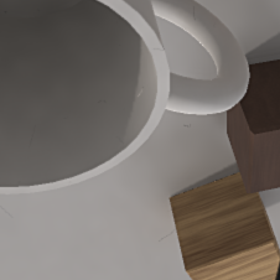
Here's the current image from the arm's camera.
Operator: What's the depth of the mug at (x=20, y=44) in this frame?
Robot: Approximately 7.7 inches
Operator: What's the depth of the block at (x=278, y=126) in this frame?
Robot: Approximately 8.5 inches
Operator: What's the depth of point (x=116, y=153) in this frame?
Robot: Approximately 6.0 inches
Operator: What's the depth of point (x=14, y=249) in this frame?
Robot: Approximately 12.6 inches
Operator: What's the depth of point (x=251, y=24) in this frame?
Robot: Approximately 8.9 inches
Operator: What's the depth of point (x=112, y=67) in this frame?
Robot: Approximately 6.8 inches
